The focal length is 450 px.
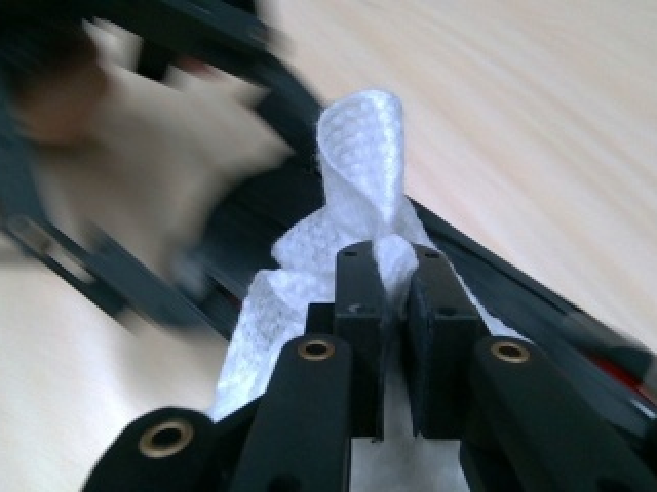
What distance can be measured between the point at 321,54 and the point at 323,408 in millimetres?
223

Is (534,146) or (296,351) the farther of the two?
(534,146)

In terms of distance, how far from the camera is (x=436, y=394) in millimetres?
73

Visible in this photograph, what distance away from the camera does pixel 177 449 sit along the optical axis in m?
0.053

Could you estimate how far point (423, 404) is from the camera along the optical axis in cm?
7.4

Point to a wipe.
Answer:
(360, 154)

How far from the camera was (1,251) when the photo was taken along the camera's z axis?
178 mm

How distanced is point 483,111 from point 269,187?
12.6 centimetres

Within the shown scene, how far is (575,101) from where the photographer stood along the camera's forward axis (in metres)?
0.216

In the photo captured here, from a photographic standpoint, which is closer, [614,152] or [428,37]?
[614,152]

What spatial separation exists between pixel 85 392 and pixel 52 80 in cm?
10.5

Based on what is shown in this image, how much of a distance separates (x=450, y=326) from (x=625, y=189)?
0.161m

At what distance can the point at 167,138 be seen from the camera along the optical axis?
0.209m

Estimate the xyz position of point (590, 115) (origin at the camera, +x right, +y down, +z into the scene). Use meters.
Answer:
(0.126, -0.063, 0.210)

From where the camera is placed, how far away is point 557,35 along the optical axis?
0.246 m

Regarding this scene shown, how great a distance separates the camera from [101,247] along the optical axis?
0.115 meters

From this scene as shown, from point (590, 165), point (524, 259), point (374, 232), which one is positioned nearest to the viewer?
point (374, 232)

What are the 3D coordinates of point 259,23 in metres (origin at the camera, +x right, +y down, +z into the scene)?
(-0.022, -0.071, 0.142)
